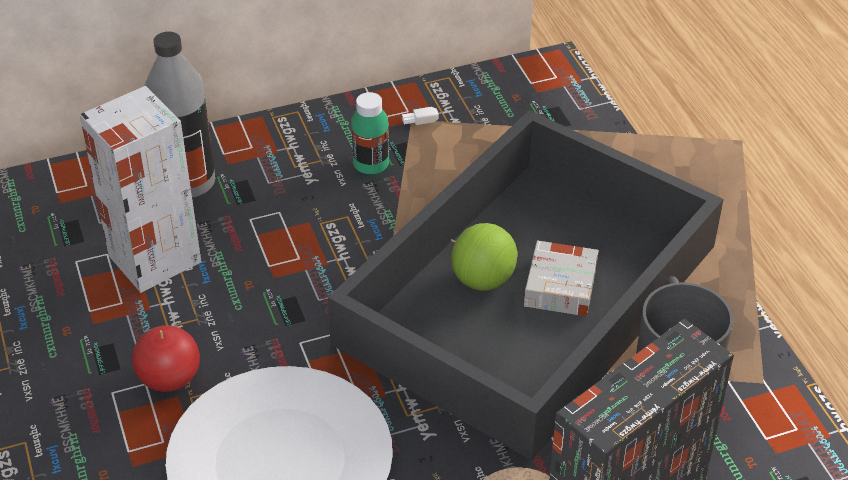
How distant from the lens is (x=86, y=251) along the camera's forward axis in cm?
170.1

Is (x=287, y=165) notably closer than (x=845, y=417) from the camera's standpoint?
Yes

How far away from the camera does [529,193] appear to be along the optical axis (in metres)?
1.768

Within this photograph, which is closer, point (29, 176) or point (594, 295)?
point (594, 295)

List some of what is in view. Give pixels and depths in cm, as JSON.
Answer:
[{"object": "bottle", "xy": [185, 105], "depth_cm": 167.0}]

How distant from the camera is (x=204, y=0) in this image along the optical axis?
192.5 cm

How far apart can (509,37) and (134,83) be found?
0.545 m

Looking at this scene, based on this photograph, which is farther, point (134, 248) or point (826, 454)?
point (134, 248)

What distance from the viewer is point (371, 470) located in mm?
1467

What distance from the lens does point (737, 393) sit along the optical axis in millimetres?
1554

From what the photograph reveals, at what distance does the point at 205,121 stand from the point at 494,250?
1.237ft

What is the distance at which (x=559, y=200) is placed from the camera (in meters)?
1.759

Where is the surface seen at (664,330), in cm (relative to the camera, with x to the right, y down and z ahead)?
(25.6, 9.6, 157.8)

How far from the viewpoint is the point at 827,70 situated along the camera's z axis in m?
3.216

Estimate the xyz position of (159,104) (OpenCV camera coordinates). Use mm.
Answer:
(-278, -142, 1558)

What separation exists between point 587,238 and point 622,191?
0.232ft

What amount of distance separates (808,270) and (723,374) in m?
1.558

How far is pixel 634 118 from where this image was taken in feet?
10.169
